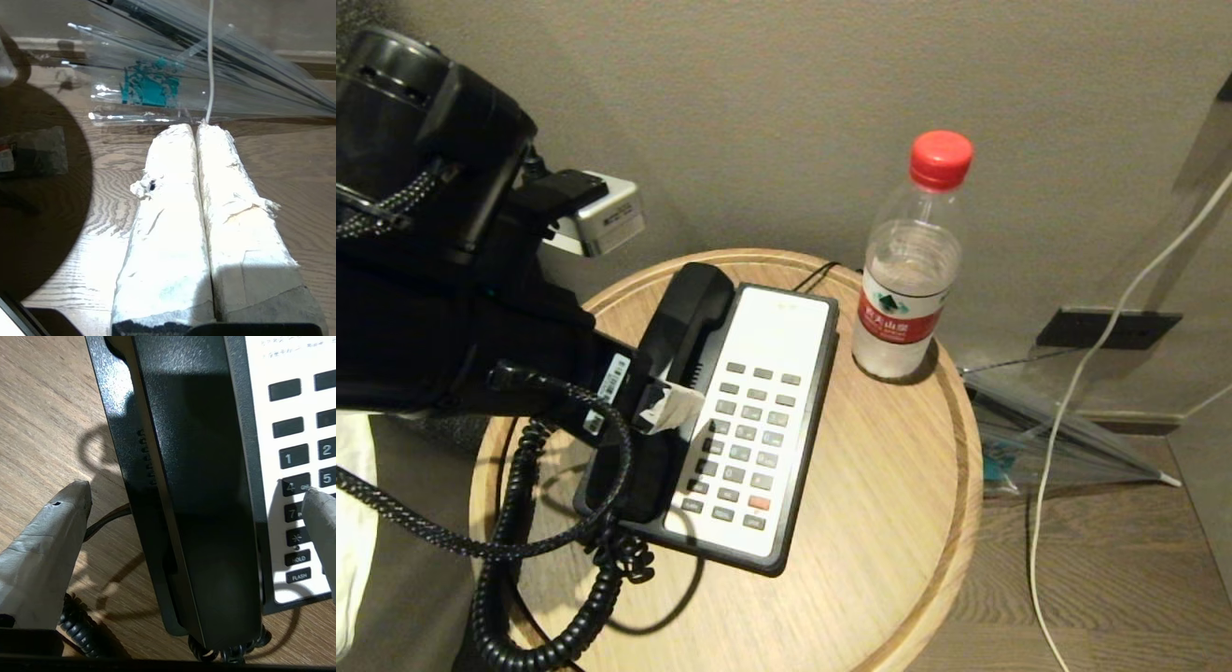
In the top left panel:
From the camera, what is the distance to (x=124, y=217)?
0.760 metres

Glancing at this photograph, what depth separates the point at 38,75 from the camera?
853 millimetres

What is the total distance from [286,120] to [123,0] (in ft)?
1.382

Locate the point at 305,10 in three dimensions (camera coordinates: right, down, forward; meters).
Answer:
(0.240, -0.275, 0.684)

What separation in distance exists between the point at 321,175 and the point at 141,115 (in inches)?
14.89

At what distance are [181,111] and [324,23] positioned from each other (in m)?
0.306

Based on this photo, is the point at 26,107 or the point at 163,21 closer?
the point at 163,21

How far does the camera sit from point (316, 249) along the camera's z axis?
2.467 ft

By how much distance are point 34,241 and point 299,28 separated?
2.099 feet

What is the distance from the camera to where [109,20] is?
64.4cm

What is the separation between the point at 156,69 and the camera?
2.140 feet

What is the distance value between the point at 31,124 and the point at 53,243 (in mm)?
254

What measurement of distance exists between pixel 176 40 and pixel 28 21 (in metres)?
0.320

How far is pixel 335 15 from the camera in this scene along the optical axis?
0.690 meters

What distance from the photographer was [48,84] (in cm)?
84.6

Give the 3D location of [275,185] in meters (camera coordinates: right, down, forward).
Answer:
(0.213, 0.035, 0.787)

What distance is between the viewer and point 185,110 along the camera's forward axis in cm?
71.4

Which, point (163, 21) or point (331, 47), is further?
point (331, 47)

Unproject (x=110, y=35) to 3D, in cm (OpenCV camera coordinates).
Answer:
(-9.7, -22.0, 64.6)

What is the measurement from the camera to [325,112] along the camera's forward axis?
0.781 m
